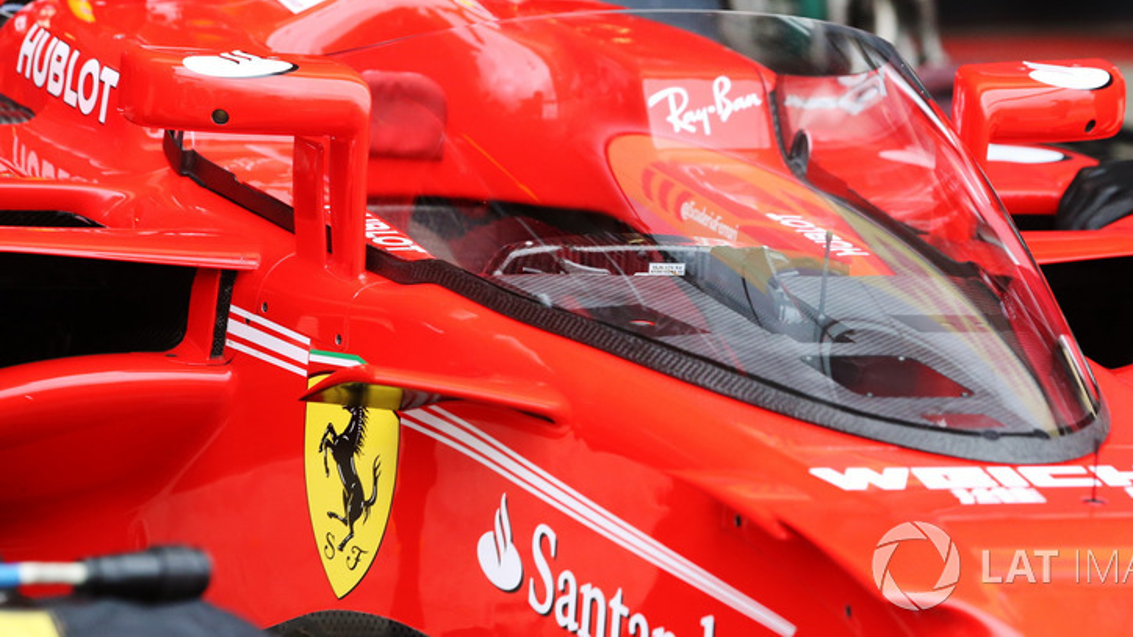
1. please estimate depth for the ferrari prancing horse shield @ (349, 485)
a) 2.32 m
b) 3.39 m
a)
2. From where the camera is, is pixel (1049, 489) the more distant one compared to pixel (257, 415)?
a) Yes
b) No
b)
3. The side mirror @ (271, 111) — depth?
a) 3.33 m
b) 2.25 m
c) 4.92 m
b)
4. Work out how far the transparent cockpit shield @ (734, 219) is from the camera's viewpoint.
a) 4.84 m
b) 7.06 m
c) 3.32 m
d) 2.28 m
d)
